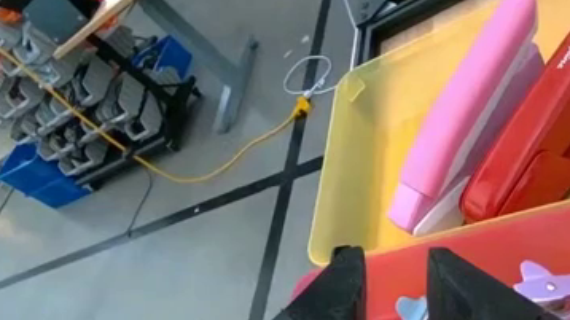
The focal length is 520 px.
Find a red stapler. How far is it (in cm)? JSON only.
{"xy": [562, 101], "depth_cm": 30.0}
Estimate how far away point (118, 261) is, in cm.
255.7
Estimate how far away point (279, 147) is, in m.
2.270
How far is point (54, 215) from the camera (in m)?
3.429
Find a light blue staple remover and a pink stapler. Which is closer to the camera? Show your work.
Light blue staple remover: pixel (562, 285), depth: about 26.3 cm
Pink stapler: pixel (465, 109), depth: about 33.1 cm
Compare the depths: 26.3 < 33.1
Closer to the camera: light blue staple remover
